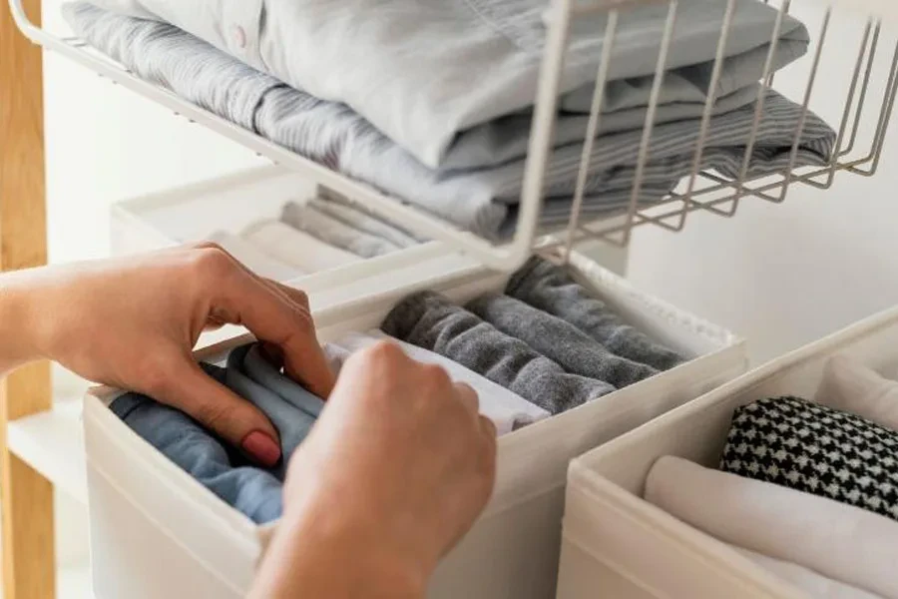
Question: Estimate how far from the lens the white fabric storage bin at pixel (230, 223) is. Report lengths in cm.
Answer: Its depth is about 140.3 cm.

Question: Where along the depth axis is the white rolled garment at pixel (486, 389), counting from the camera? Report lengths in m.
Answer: Depth: 1.138 m.

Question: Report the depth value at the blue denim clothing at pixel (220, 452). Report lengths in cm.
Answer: That's 104.2 cm.

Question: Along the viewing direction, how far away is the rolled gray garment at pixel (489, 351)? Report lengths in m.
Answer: Maybe 1.179 m.

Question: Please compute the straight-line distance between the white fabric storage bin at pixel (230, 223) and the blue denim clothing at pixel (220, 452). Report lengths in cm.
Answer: 38.9 cm

